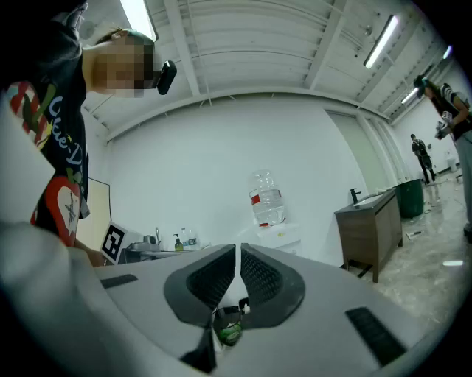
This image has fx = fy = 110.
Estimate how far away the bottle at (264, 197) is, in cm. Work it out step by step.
Physical size ≈ 22.8 cm
Endpoints: (251, 201), (280, 194)
Size in the image = √((280 - 251)² + (201 - 194)²) = 30 px
Depth = focal length · physical size / size in the image = 110 · 22.8 / 30 = 83.6 cm
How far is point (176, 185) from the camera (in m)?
1.160
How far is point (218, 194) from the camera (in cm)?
112.0
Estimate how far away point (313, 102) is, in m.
1.581
